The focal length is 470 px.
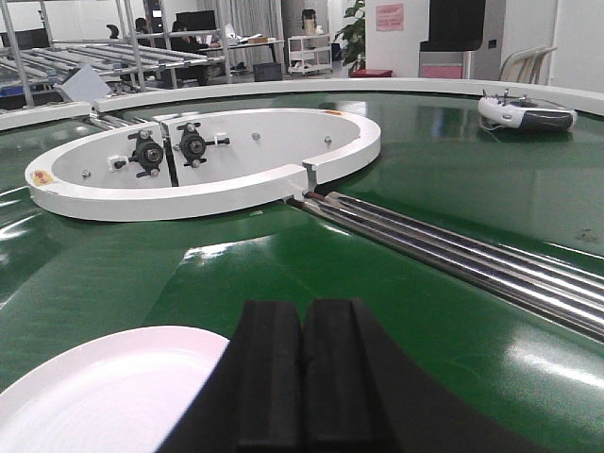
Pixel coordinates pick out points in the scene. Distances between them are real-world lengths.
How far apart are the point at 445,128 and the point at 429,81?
0.48m

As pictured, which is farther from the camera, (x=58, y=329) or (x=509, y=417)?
(x=58, y=329)

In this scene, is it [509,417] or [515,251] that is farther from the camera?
[515,251]

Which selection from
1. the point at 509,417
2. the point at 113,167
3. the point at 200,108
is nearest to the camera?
the point at 509,417

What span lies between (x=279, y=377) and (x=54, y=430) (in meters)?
0.29

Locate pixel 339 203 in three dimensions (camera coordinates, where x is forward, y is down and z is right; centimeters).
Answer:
(65.2, -1.2, 5.4)

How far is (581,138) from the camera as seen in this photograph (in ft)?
2.80

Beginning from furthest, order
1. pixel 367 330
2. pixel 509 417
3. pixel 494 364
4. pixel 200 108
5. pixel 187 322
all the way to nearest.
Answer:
pixel 200 108, pixel 187 322, pixel 494 364, pixel 509 417, pixel 367 330

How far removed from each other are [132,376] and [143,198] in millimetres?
313

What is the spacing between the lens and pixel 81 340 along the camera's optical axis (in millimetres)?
404

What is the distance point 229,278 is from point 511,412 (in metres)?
0.28

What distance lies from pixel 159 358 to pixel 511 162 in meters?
0.63

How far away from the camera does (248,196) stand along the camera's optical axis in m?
0.63

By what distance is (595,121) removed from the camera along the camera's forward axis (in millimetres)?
957

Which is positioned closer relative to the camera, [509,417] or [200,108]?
[509,417]

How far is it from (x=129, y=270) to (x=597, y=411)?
43.3cm

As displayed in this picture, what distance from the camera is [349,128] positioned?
0.97 m

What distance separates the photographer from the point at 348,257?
503 millimetres

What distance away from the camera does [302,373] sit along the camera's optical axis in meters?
0.09

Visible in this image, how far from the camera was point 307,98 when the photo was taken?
149.6cm

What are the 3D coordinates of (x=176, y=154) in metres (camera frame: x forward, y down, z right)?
(1.105, -0.137, -0.293)

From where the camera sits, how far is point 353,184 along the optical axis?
2.366 feet

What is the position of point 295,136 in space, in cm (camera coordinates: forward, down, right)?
(111.4, -18.2, -1.2)
